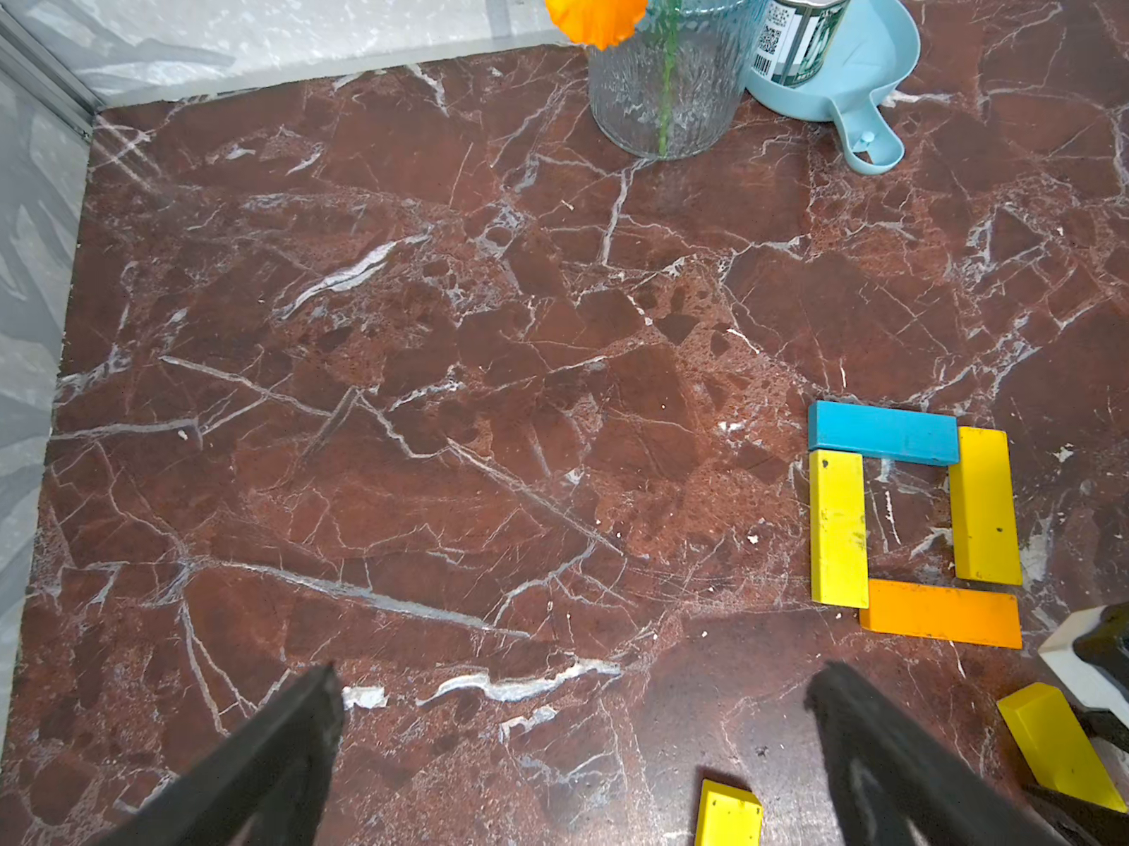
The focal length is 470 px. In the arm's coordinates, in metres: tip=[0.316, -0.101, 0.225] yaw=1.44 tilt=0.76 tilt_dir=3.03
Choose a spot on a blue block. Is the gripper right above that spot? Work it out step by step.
Blue block: pixel (878, 433)
Where the gripper would land: (582, 610)
Gap right in the image ≈ 0.195 m
Gap up in the image ≈ 0.102 m
Image right, in the arm's axes = (cos(yaw), sin(yaw)) = (cos(1.44), sin(1.44)) = (0.130, 0.991)
Image up, in the arm's axes = (-sin(yaw), cos(yaw)) = (-0.991, 0.130)
Move = gap right * image right + gap up * image up = 0.195 * (0.130, 0.991) + 0.102 * (-0.991, 0.130) = (-0.076, 0.207) m
New position = tip + move = (0.316, -0.101) + (-0.076, 0.207) = (0.240, 0.106) m
Length of the move = sqrt((-0.076)^2 + 0.207^2) = 0.221 m
Lined up (within 0.02 m)? 0.221 >= 0.02, so no
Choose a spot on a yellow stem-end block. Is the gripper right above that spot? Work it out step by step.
Yellow stem-end block: pixel (728, 812)
Where the gripper would land: (582, 610)
Gap right in the image ≈ 0.079 m
Gap up in the image ≈ -0.097 m
Image right, in the arm's axes = (cos(yaw), sin(yaw)) = (cos(1.44), sin(1.44)) = (0.130, 0.991)
Image up, in the arm's axes = (-sin(yaw), cos(yaw)) = (-0.991, 0.130)
Move = gap right * image right + gap up * image up = 0.079 * (0.130, 0.991) + (-0.097) * (-0.991, 0.130) = (0.106, 0.066) m
New position = tip + move = (0.316, -0.101) + (0.106, 0.066) = (0.422, -0.035) m
Length of the move = sqrt(0.106^2 + 0.066^2) = 0.125 m
Lined up (within 0.02 m)? 0.125 >= 0.02, so no
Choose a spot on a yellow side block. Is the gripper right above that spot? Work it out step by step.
Yellow side block: pixel (982, 477)
Where the gripper would land: (582, 610)
Gap right in the image ≈ 0.255 m
Gap up in the image ≈ 0.075 m
Image right, in the arm's axes = (cos(yaw), sin(yaw)) = (cos(1.44), sin(1.44)) = (0.130, 0.991)
Image up, in the arm's axes = (-sin(yaw), cos(yaw)) = (-0.991, 0.130)
Move = gap right * image right + gap up * image up = 0.255 * (0.130, 0.991) + 0.075 * (-0.991, 0.130) = (-0.041, 0.262) m
New position = tip + move = (0.316, -0.101) + (-0.041, 0.262) = (0.275, 0.161) m
Length of the move = sqrt((-0.041)^2 + 0.262^2) = 0.265 m
Lined up (within 0.02 m)? 0.265 >= 0.02, so no
